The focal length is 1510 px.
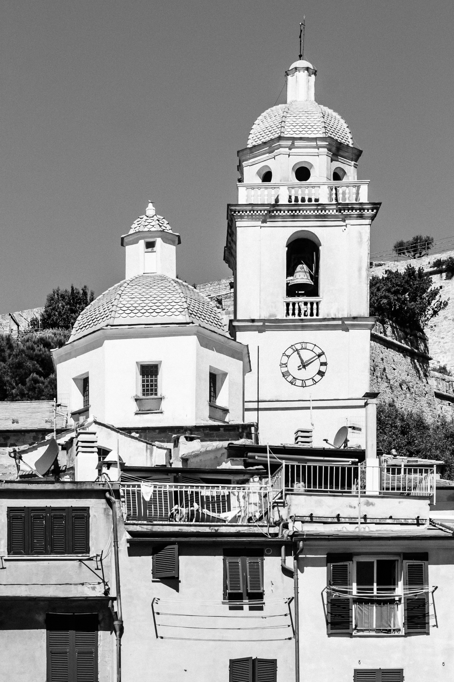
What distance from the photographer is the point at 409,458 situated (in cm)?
4275

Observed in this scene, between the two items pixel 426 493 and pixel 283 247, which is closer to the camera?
pixel 426 493

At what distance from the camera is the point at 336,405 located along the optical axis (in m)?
45.8

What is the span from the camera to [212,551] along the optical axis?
1056 inches

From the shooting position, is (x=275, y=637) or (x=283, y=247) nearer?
(x=275, y=637)

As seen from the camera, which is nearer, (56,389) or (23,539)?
(23,539)

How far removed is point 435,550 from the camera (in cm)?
2744

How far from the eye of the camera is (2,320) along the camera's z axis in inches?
3039

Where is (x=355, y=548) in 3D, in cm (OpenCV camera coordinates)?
(230, 371, 2706)

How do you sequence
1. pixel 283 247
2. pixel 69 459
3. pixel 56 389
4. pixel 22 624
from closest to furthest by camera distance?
pixel 22 624 → pixel 69 459 → pixel 283 247 → pixel 56 389

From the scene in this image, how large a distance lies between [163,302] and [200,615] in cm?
1370

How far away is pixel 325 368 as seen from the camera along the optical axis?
152 ft

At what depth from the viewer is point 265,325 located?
4681 cm

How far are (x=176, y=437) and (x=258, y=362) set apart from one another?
1168cm

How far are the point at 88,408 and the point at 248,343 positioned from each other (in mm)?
9405

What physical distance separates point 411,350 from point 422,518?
41.0m

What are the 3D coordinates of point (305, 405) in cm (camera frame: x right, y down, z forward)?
(238, 194, 4588)

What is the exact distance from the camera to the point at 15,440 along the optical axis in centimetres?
3753

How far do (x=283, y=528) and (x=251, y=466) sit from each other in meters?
4.49

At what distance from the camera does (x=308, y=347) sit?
4656 centimetres

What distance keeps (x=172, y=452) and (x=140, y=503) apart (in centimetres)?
642

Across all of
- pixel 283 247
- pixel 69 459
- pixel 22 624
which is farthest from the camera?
pixel 283 247

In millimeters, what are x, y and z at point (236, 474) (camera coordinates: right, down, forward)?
(192, 2720, 30922)
